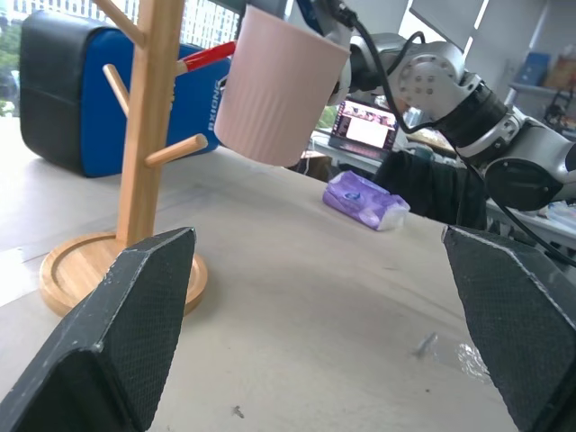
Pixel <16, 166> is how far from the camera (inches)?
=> 16.9 in
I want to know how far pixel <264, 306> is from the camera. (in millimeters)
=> 304 mm
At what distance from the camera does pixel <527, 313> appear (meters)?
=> 0.067 m
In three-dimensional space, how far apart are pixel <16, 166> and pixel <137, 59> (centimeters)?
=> 31.8 cm
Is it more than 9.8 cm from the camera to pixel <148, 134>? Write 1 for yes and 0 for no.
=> 1
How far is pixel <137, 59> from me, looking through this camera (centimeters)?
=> 21.8 cm
